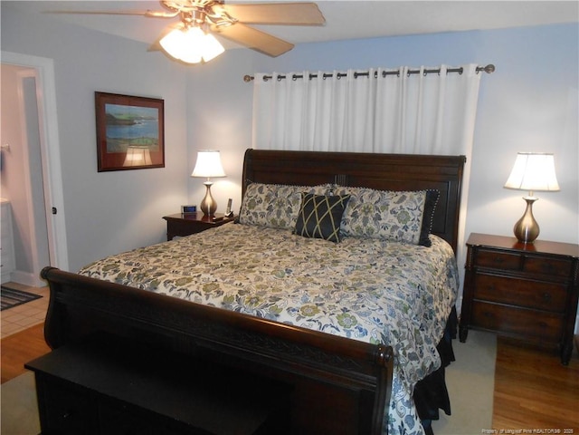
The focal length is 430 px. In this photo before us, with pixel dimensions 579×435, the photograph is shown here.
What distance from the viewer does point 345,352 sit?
5.10 feet

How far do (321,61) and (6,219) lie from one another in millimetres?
3478

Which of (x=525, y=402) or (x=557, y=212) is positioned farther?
(x=557, y=212)

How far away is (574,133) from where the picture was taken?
3.19m

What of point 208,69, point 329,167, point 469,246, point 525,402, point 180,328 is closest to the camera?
point 180,328

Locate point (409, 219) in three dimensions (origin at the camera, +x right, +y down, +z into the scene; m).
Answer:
(0.86, 0.02, 3.11)

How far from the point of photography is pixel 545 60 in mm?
3213

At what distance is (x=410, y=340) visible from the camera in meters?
1.95

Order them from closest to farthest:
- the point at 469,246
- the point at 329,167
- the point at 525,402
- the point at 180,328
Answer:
1. the point at 180,328
2. the point at 525,402
3. the point at 469,246
4. the point at 329,167

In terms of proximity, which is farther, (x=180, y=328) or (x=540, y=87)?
(x=540, y=87)

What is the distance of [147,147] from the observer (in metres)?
4.27

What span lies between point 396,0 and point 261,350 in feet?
7.35

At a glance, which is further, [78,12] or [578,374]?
[578,374]

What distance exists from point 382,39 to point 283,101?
102cm

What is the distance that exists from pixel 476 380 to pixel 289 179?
2173 millimetres

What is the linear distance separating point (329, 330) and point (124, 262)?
130cm

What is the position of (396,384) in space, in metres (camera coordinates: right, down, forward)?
(0.41, 0.64, 1.66)

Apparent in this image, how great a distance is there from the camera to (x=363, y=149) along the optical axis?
3816mm

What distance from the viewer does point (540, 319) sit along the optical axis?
302cm

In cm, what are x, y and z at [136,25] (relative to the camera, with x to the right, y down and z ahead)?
(-123, -154, 349)

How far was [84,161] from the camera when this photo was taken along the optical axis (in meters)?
3.73

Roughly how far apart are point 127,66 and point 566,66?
363cm

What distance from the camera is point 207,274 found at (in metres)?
2.25
